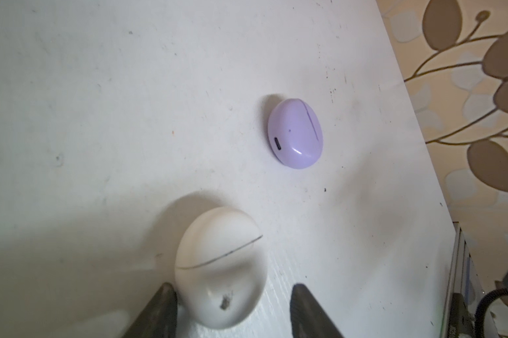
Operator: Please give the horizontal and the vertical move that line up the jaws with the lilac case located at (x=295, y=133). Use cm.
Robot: right 4.2, up 4.3
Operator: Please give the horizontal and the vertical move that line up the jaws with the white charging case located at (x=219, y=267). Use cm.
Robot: left 0.5, up 1.3
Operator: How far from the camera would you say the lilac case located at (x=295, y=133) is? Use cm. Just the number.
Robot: 14.8
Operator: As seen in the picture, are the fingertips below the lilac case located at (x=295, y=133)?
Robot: yes
